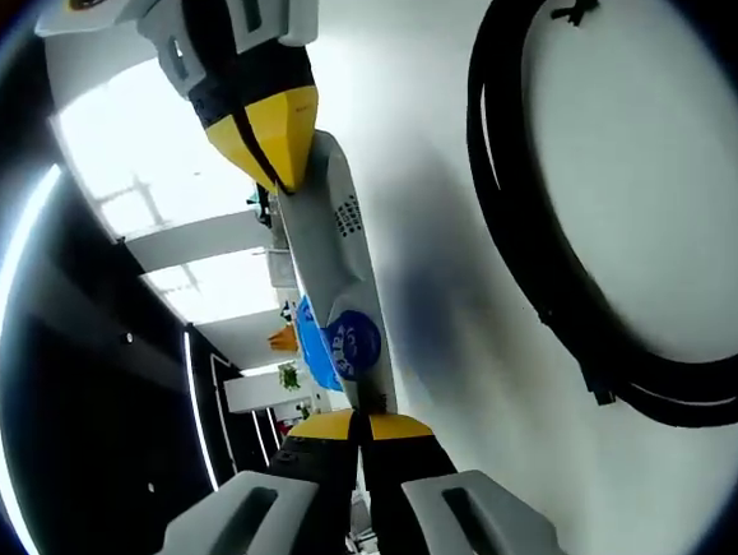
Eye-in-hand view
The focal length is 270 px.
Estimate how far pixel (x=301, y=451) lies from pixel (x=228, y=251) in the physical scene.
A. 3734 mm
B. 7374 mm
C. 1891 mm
A. 3734 mm
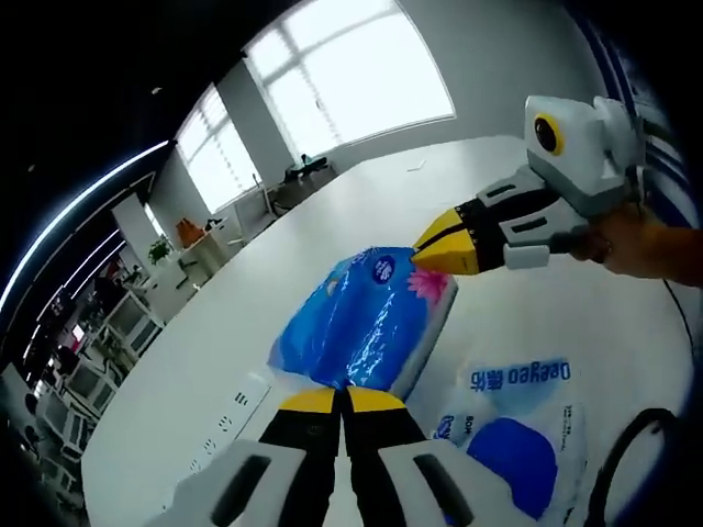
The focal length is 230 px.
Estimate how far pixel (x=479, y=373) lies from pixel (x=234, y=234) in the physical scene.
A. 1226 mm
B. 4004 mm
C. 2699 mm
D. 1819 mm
C. 2699 mm
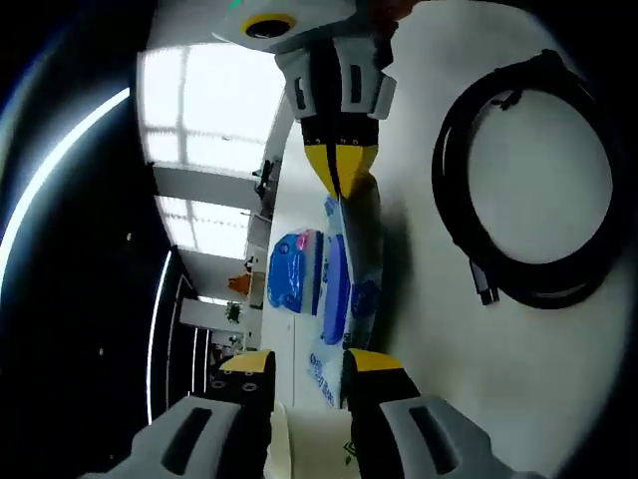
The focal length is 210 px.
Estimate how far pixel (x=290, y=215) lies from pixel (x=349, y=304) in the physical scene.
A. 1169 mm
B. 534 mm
B. 534 mm
